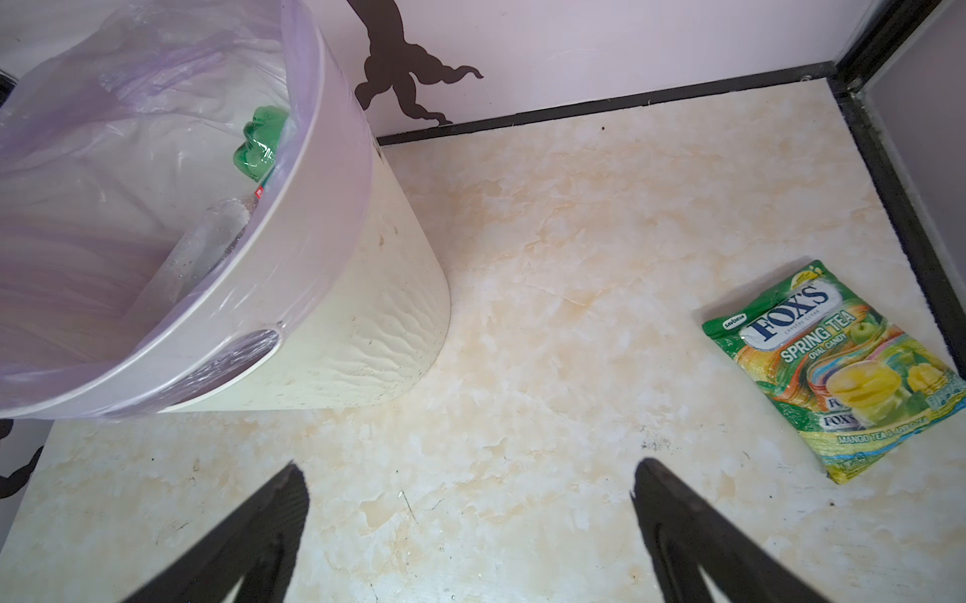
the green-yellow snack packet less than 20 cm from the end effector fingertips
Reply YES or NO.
NO

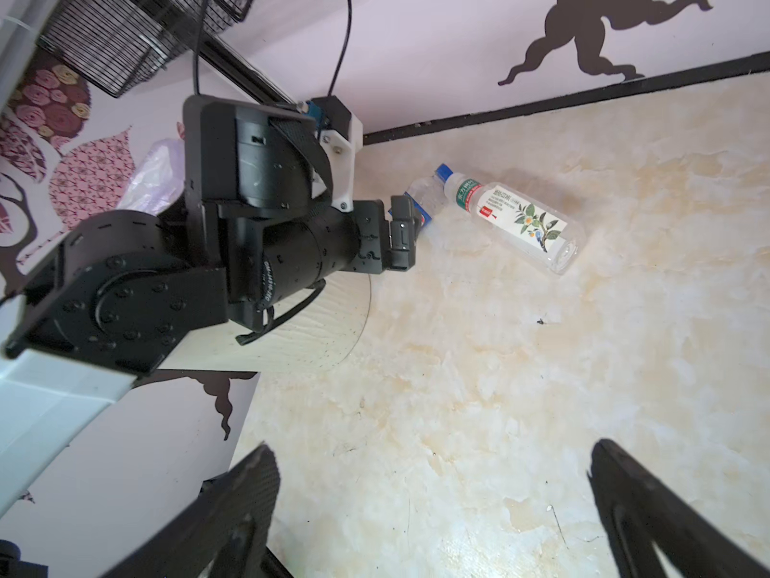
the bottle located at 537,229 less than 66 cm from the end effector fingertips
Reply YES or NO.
YES

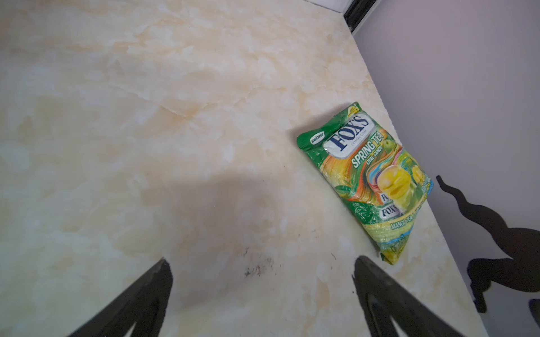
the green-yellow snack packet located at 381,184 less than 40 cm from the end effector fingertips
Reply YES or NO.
YES

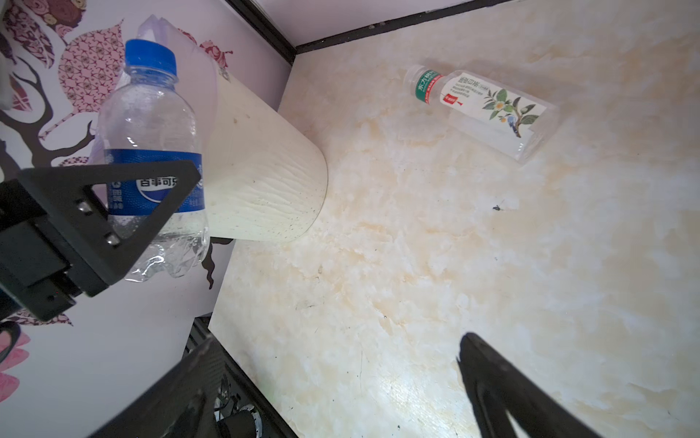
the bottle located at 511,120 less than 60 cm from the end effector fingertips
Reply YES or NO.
YES

